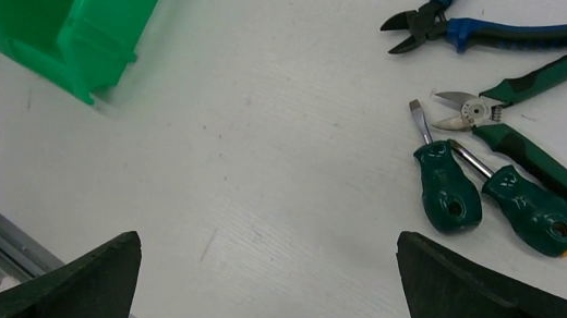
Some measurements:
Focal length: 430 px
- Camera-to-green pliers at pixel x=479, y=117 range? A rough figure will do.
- 275 mm
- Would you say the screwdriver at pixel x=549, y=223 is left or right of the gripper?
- right
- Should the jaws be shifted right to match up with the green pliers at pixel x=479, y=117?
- yes
